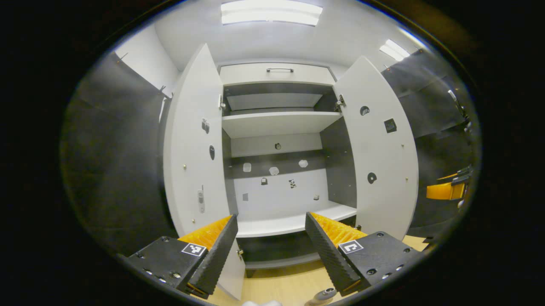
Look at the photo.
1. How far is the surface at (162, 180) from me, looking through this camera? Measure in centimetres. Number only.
74.7
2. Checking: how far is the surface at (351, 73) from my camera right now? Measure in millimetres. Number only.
343
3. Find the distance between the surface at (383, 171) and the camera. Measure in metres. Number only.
0.292
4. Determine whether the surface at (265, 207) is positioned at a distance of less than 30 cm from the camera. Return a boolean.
False
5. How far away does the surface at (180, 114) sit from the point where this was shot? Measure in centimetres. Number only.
15.2
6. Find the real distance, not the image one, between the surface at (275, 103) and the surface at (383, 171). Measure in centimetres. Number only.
58.8
